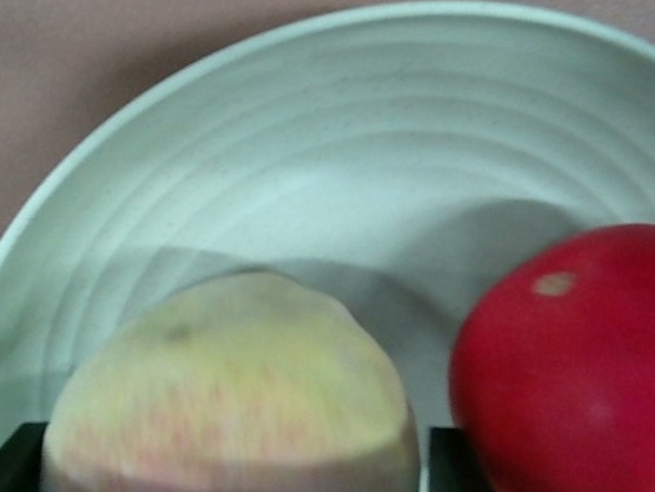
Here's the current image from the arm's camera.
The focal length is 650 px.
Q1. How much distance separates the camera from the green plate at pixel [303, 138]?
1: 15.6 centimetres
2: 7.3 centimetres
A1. 1: 15.6 centimetres

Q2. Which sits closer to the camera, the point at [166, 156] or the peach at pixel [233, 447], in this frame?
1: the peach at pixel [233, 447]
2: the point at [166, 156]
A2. 1: the peach at pixel [233, 447]

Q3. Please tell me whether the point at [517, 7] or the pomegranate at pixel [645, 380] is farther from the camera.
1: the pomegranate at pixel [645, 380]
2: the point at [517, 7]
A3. 2: the point at [517, 7]

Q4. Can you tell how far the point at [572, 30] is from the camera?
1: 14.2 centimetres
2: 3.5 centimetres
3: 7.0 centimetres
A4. 1: 14.2 centimetres

